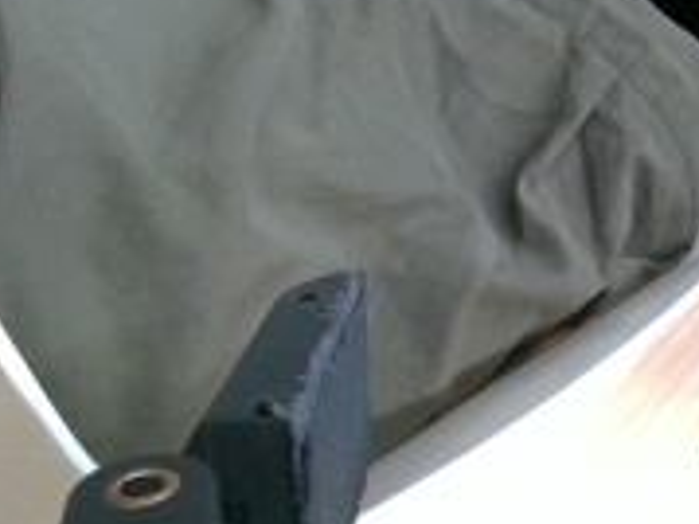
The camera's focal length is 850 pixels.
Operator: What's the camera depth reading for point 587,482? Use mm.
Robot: 313 mm
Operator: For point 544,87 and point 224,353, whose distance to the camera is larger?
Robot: point 544,87
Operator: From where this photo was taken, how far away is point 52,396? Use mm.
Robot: 167 mm
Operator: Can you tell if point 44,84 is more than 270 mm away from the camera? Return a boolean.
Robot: false
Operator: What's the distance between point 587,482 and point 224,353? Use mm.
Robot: 183 mm
